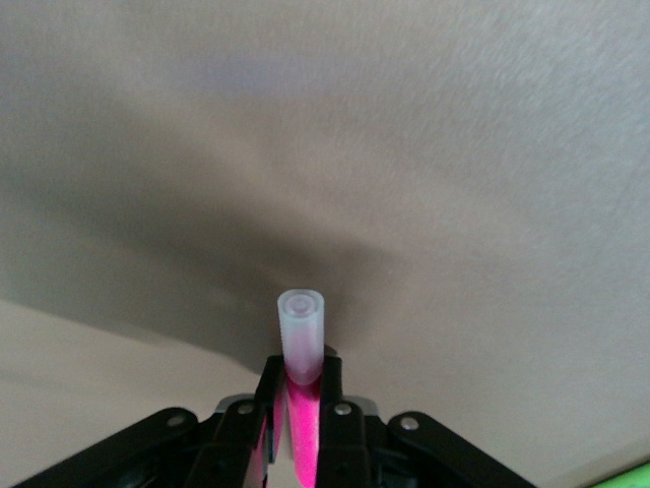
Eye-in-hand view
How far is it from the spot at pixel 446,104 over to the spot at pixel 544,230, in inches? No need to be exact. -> Around 2 inches
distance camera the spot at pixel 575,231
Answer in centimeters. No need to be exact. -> Around 12 centimeters
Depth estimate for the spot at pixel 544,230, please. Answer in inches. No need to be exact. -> Around 5 inches
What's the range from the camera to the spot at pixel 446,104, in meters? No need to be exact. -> Around 0.10 meters
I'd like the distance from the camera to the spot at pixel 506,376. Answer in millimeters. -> Around 167 millimeters
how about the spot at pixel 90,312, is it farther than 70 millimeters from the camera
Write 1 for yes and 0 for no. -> 1
